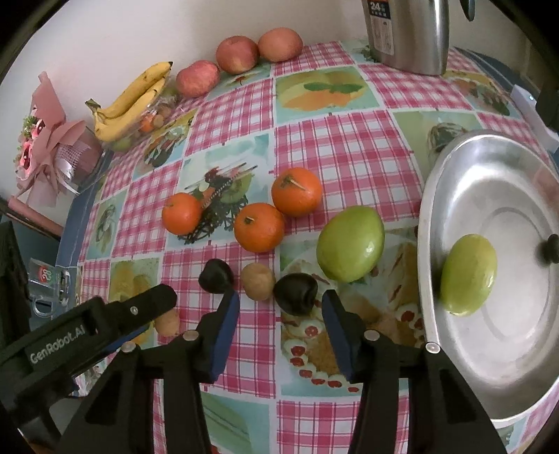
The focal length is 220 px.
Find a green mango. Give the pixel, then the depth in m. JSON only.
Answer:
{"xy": [350, 243], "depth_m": 0.113}

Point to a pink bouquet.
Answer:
(52, 140)

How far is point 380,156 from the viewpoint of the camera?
0.517ft

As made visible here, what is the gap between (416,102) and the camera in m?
0.161

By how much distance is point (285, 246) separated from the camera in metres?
0.161

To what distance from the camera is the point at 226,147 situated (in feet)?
0.727

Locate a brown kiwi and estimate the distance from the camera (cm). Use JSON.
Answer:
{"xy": [259, 281], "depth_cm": 13.6}

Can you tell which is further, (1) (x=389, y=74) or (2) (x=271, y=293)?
(1) (x=389, y=74)

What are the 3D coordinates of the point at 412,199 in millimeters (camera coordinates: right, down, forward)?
(102, -31, 139)

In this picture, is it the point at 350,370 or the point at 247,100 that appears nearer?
the point at 350,370

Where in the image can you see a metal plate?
(489, 377)

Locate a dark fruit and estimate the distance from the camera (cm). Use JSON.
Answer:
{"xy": [295, 294], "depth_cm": 12.7}

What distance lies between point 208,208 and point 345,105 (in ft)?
0.591

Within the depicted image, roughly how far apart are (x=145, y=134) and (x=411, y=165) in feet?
1.456

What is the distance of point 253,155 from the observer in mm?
203

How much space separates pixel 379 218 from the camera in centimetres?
12.1

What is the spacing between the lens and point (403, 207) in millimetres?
140

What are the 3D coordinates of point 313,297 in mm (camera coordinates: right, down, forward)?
(22, 36, 130)

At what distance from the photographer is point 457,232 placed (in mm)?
117

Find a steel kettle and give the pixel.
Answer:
(409, 35)

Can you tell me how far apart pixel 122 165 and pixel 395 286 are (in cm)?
47.0

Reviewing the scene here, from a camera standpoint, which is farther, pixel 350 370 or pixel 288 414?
pixel 288 414

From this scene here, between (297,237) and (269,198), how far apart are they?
0.044 metres
